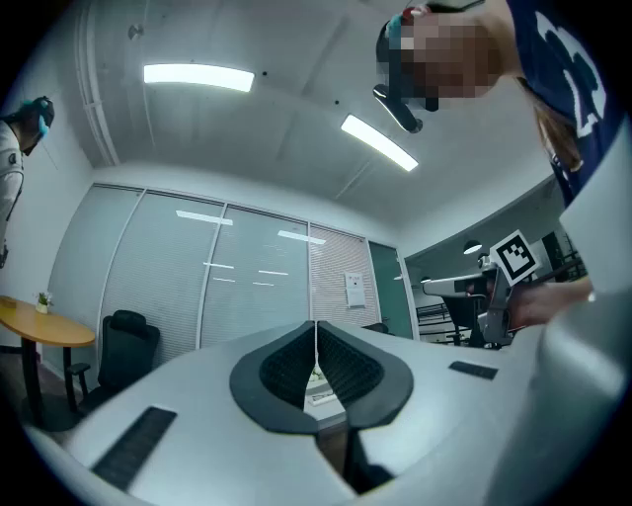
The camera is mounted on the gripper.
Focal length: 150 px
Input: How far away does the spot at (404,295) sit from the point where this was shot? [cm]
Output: 255.2 cm
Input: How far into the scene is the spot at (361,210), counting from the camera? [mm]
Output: 2882 mm
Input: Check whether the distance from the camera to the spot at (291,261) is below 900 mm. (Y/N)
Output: N
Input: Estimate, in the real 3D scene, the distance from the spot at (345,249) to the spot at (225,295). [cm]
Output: 167.7 cm
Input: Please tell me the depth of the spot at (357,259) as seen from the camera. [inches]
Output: 89.7 in
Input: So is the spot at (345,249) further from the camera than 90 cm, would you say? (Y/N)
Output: Y
